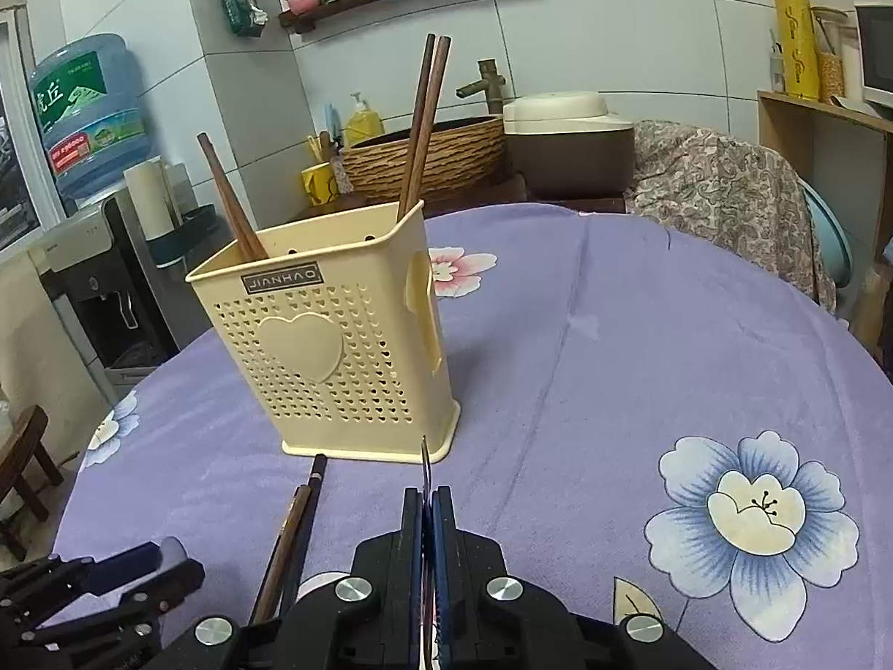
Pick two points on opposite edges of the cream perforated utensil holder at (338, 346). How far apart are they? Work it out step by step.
Physical size ≈ 16.7 cm
Edge pixels: (300, 220), (344, 457)
Apparent size = √((344 − 300)² + (457 − 220)²) = 241 px
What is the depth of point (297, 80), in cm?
104.4
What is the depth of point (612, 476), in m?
0.25
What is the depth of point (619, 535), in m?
0.22
